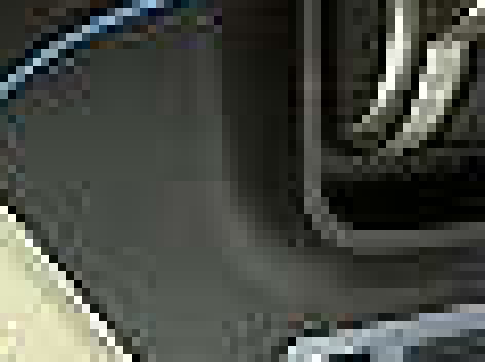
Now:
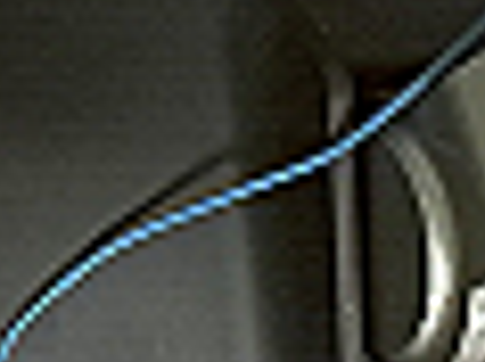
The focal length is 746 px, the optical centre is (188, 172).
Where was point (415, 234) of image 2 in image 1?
[377, 6]
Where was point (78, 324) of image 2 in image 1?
[50, 99]
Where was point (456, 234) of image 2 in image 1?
out of view
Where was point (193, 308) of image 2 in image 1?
[162, 89]
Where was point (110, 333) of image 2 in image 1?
[82, 108]
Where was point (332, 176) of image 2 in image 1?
out of view
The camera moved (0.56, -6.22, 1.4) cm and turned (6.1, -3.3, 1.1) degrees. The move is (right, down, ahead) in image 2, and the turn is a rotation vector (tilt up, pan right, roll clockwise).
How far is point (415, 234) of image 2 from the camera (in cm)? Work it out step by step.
Same point in image 1: (377, 6)
Lens distortion: small
With the camera's turn undone = (377, 6) rotated by (-6.1, 3.3, -1.1) degrees = (417, 82)
Shift in y = 82 - 234 = -152 px
Pixels from centre = 82 - 172 = -90 px
Depth = (focal length × move down - pixels from centre × move ahead) / shift = (746 × (-6.22) - (-90) × 1.4) / (-152) = (-4640.12 - (-126)) / (-152) = -4514.12 / (-152) = 29.7 cm
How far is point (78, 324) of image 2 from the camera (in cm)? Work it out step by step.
Same point in image 1: (50, 99)
Lens distortion: small
With the camera's turn undone = (50, 99) rotated by (-6.1, 3.3, -1.1) degrees = (94, 181)
Shift in y = 181 - 324 = -143 px
Pixels from centre = 181 - 172 = 9 px
Depth = (focal length × move down - pixels from centre × move ahead) / shift = (746 × (-6.22) - 9 × 1.4) / (-143) = (-4640.12 - 12.6) / (-143) = -4652.72 / (-143) = 32.5 cm
